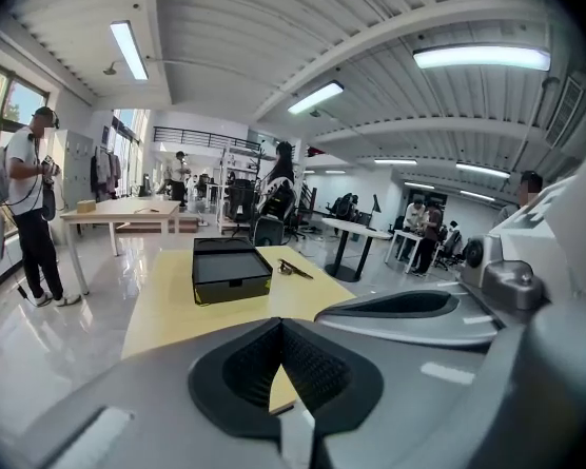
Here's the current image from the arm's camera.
Question: Distance from camera: which is greater, the spot at pixel (385, 149) or the spot at pixel (390, 138)? Use a full sentence.
Answer: In terms of distance to the camera, between the spot at pixel (385, 149) and the spot at pixel (390, 138) the larger belongs to the spot at pixel (385, 149).

Question: Distance from camera: which is greater, the box at (228, 272) or the spot at pixel (333, 106)? Use a full sentence.
Answer: In terms of distance to the camera, between the box at (228, 272) and the spot at pixel (333, 106) the larger belongs to the spot at pixel (333, 106).

Question: Distance from camera: which is greater, the spot at pixel (321, 130) or the spot at pixel (173, 297)? Use a full sentence.
Answer: In terms of distance to the camera, between the spot at pixel (321, 130) and the spot at pixel (173, 297) the larger belongs to the spot at pixel (321, 130).

